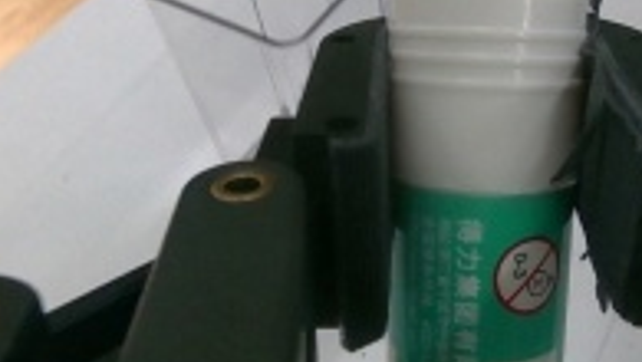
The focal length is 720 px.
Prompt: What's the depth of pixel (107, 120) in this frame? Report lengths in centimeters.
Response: Approximately 33.9 cm.

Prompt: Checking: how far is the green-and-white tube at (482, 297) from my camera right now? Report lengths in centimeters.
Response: Approximately 9.9 cm.

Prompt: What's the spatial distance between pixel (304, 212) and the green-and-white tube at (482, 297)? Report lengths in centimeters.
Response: Approximately 3.6 cm.

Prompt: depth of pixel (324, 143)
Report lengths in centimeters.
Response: Approximately 8.2 cm.

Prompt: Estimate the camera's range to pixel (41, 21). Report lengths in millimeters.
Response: Approximately 413 mm.

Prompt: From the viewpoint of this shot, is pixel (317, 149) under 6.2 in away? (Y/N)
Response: Y.

